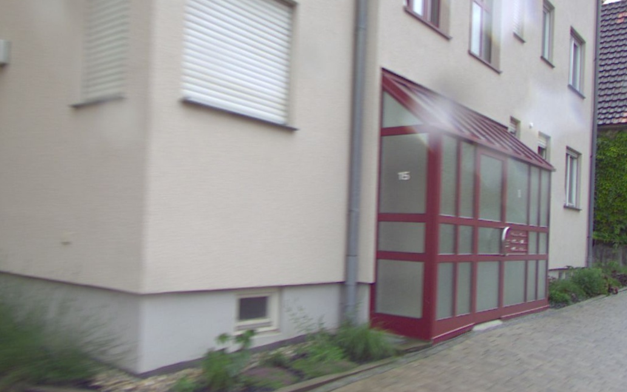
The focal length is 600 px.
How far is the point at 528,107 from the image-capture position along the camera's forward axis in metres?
12.6

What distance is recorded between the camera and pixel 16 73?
580cm

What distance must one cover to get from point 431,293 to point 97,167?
3765 millimetres

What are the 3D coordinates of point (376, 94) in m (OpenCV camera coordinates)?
(0.68, -1.10, 7.13)

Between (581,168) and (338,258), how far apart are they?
1161 centimetres

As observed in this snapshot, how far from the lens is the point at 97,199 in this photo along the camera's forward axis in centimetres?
491

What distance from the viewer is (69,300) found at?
5.14 metres

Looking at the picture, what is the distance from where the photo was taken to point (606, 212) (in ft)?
69.2

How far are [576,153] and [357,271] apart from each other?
37.7 ft

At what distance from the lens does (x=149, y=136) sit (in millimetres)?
4580

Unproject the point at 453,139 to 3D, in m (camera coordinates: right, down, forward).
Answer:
(1.50, -0.58, 7.06)

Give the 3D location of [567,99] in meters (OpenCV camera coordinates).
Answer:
(5.61, -2.09, 15.04)

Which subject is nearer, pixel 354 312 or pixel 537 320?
pixel 354 312

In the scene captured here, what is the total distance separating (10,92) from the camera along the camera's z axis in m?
5.84

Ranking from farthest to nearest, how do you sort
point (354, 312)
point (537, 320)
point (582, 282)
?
point (582, 282) > point (537, 320) > point (354, 312)

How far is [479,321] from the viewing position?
7793 mm

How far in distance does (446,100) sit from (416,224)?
2.29m

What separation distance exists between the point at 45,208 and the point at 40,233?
26 cm

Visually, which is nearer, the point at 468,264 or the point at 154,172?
the point at 154,172

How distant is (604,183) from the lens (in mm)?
21137

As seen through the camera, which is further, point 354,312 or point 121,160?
point 354,312

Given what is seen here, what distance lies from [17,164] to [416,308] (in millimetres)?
4465

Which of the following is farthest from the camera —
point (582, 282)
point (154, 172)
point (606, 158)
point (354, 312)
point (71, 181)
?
point (606, 158)
